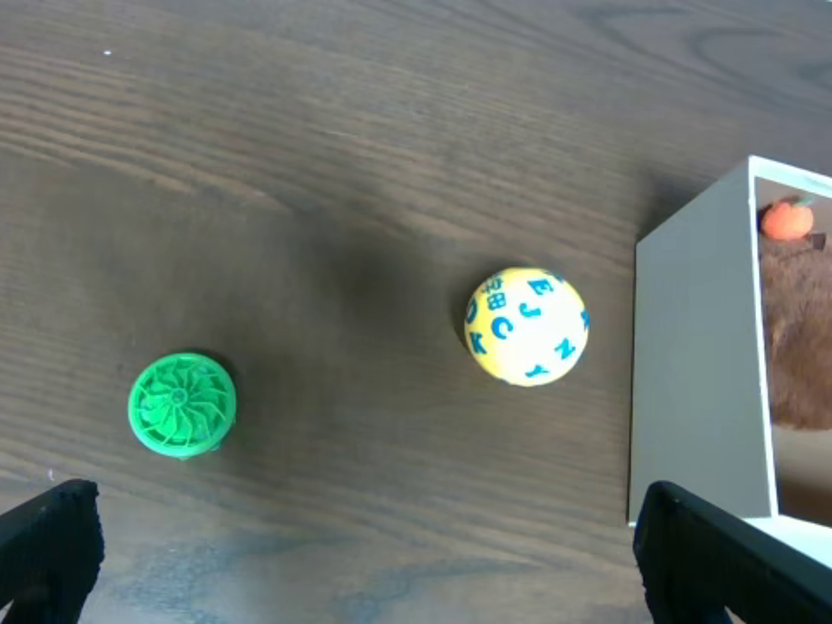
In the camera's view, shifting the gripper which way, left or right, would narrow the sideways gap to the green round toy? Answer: left
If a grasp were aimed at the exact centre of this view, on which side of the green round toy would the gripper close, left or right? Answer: right
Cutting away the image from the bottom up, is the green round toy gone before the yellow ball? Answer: yes
